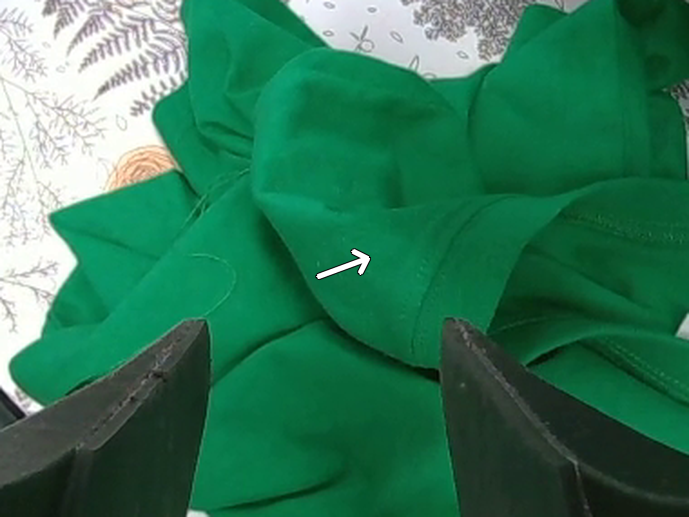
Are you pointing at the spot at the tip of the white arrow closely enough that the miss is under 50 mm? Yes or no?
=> Yes.
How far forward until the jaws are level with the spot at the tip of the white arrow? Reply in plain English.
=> About 47 mm, forward only.
